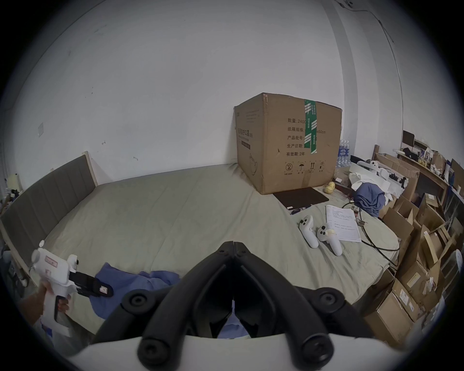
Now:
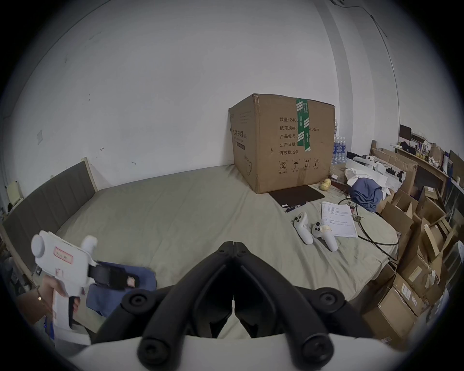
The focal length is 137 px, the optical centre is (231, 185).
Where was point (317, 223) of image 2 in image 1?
[323, 227]
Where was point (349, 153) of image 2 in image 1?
[353, 157]
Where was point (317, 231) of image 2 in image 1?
[322, 234]
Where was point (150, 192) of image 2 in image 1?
[152, 189]
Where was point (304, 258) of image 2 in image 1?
[309, 261]
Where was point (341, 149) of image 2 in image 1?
[345, 152]
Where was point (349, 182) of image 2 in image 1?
[353, 187]
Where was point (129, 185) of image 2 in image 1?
[130, 180]
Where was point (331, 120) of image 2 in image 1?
[338, 123]
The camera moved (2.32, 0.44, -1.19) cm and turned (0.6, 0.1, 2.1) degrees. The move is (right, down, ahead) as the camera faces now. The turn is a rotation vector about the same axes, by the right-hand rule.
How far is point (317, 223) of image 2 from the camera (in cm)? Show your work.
In image 1: (323, 227)
Lens distortion: too large to triangulate
Estimated depth ≈ 40.8 cm
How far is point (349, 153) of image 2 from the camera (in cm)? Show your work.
In image 1: (353, 157)
Lens distortion: too large to triangulate
Estimated depth ≈ 96.3 cm
